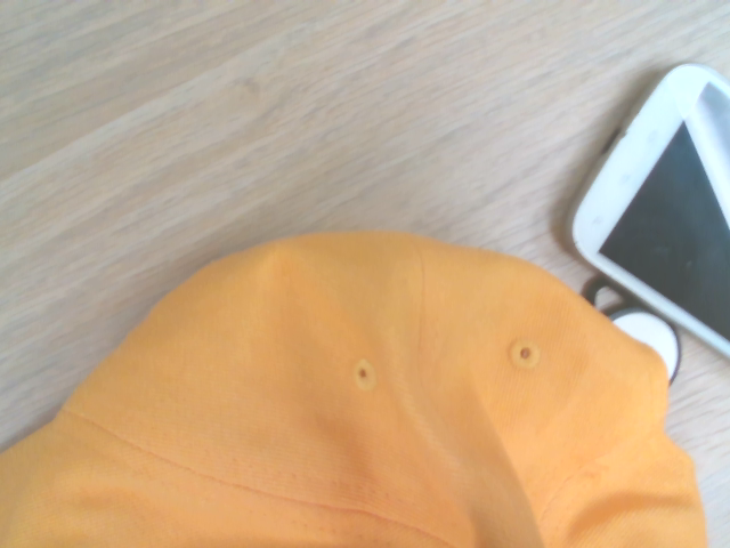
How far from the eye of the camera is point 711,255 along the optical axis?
0.711ft

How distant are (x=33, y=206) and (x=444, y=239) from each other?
12.1cm

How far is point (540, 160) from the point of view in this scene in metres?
0.215

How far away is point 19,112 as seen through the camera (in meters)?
0.196

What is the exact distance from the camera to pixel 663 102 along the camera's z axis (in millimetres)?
207

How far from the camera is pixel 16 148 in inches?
7.75

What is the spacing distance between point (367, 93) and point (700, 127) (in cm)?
10.1

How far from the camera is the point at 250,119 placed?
203 mm

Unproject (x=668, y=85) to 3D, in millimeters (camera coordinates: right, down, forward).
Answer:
(90, -54, 207)

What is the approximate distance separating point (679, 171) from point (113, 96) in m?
0.168

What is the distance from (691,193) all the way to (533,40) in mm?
67

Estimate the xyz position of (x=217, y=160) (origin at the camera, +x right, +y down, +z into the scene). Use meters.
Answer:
(-0.044, -0.032, 0.204)

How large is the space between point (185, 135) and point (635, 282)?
143 millimetres

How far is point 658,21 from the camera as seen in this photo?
21.4cm

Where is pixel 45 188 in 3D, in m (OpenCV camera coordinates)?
(-0.092, -0.023, 0.199)

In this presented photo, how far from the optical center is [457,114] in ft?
0.689

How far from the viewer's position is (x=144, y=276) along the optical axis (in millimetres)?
206

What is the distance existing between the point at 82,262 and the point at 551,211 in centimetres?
14.2
